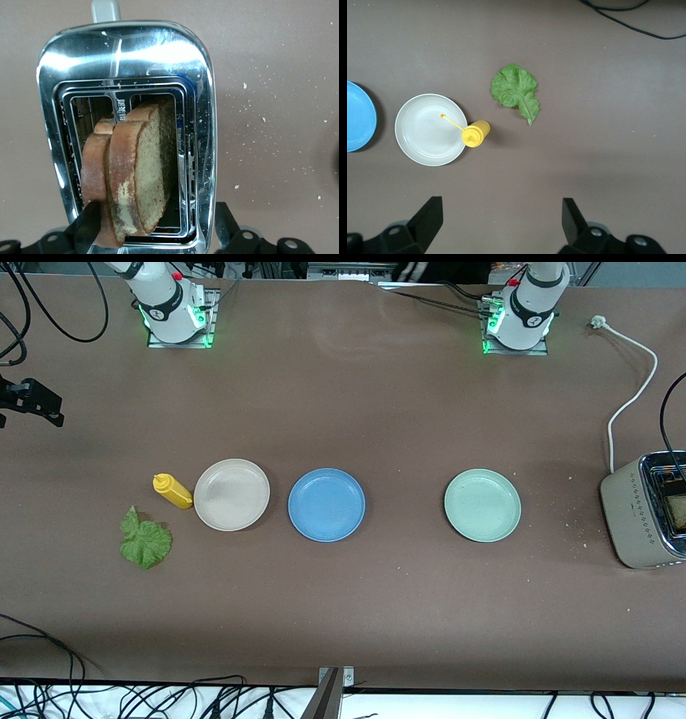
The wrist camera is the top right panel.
| offset from gripper axis to the lettuce leaf seen at (515, 91) | right: 8 mm, then up: 111 mm |
| forward end effector travel left to the lettuce leaf seen at (515, 91) | 405 mm |
